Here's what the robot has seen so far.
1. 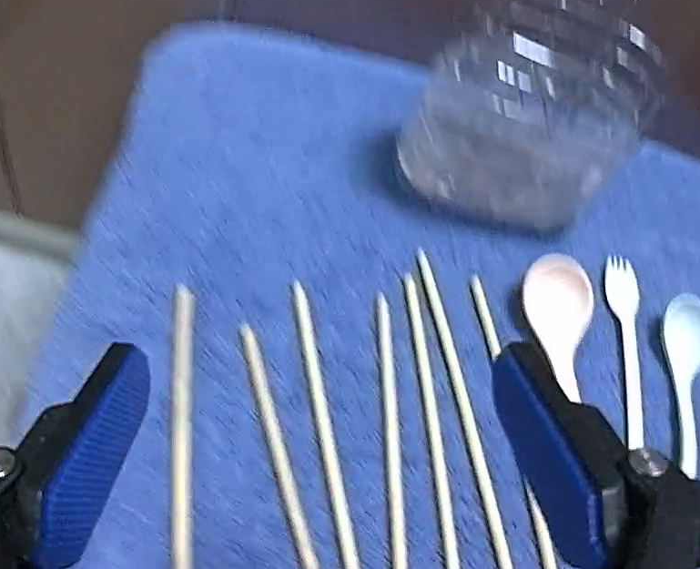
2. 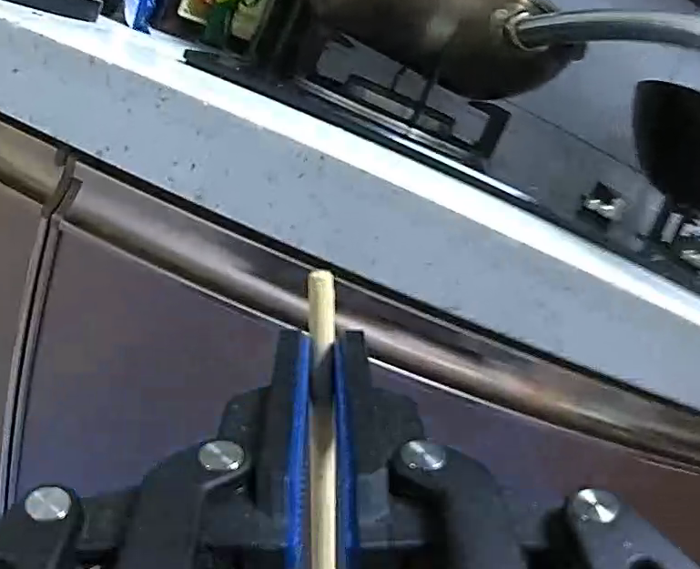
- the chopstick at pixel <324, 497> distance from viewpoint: 0.127m
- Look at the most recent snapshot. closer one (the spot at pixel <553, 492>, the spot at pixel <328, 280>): The spot at pixel <328, 280>
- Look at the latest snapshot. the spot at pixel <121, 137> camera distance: 0.216m
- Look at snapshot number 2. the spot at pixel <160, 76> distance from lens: 0.214m
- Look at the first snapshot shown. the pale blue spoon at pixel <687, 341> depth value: 0.346m
